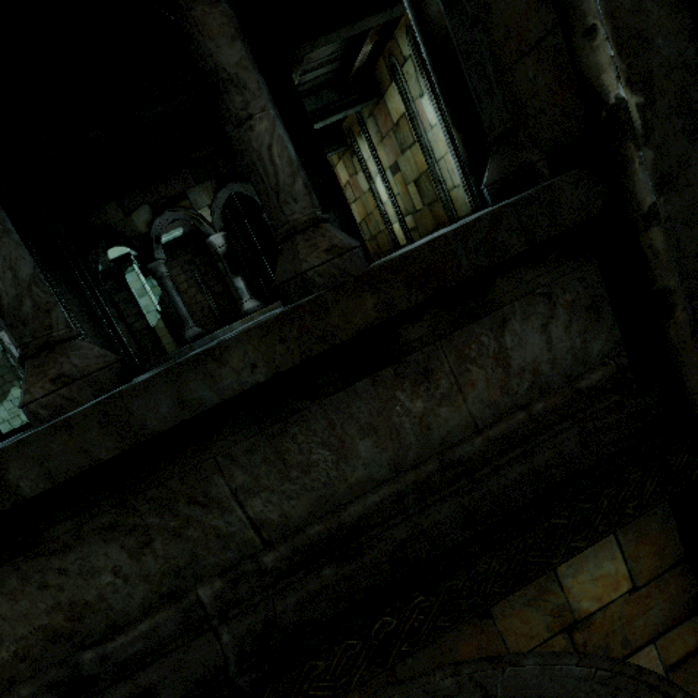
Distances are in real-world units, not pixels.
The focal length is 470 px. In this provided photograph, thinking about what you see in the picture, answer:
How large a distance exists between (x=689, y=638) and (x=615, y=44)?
2.34 m

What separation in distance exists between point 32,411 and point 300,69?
8.65 meters

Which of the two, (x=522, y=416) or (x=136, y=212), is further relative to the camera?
(x=136, y=212)

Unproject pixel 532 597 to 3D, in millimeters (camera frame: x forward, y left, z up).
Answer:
(1818, -728, -993)

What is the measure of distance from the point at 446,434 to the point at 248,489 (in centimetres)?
71

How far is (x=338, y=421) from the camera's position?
157 cm

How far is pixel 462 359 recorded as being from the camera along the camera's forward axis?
1.66 meters

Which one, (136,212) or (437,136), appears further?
(437,136)

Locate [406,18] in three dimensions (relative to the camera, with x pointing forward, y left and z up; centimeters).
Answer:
(901, -103, 595)

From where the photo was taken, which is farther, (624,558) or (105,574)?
(624,558)

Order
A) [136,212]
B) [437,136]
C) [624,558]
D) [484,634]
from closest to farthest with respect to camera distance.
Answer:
[484,634]
[624,558]
[136,212]
[437,136]

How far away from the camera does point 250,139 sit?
1.61m

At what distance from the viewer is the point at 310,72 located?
370 inches

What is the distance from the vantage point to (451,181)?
9.98 m

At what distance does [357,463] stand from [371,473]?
0.07 m

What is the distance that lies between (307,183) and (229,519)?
3.95 feet

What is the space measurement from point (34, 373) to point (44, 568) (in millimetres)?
614

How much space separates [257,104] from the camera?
1.61 meters

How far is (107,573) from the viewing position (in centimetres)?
141

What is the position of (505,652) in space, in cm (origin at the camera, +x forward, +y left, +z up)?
(181, -63, -121)

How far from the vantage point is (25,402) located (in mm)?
1402

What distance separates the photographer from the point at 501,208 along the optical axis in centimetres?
152

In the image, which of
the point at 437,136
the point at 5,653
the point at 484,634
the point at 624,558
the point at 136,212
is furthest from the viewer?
the point at 437,136
